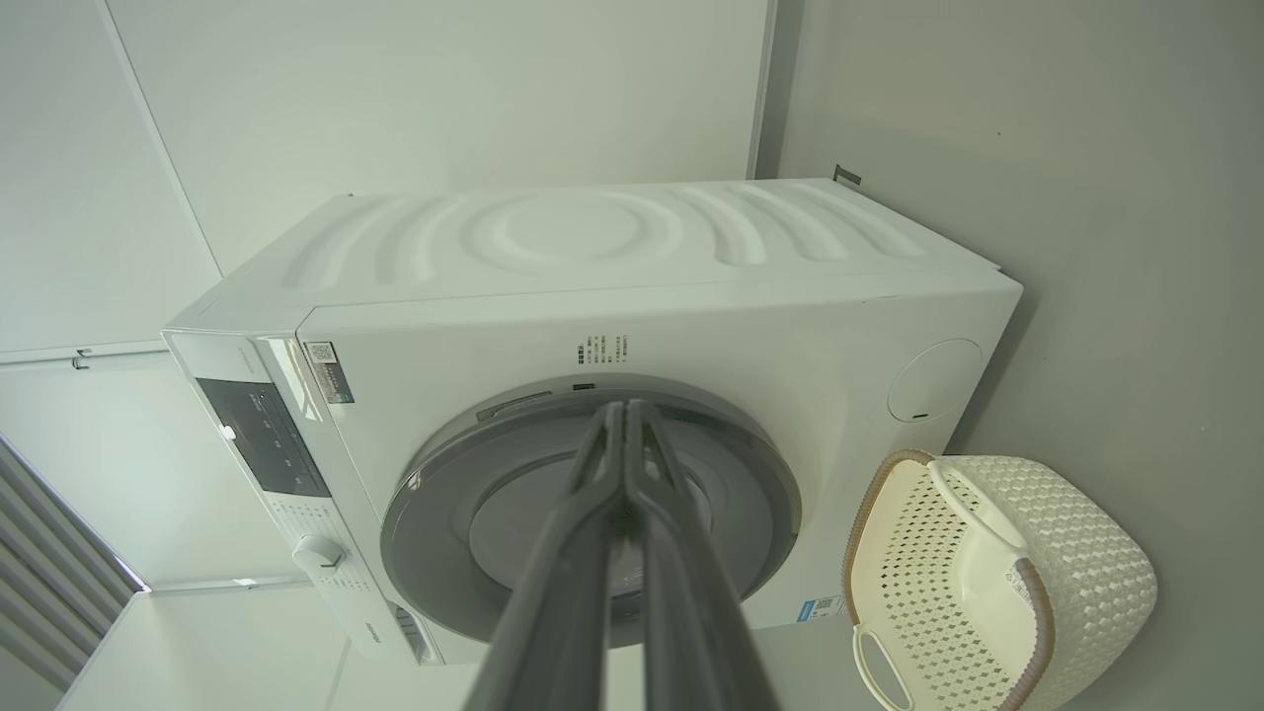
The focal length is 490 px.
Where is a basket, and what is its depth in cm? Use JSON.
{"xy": [1086, 572], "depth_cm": 37.6}
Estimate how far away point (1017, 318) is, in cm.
51.6
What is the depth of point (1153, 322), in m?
0.38
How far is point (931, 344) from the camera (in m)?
0.49
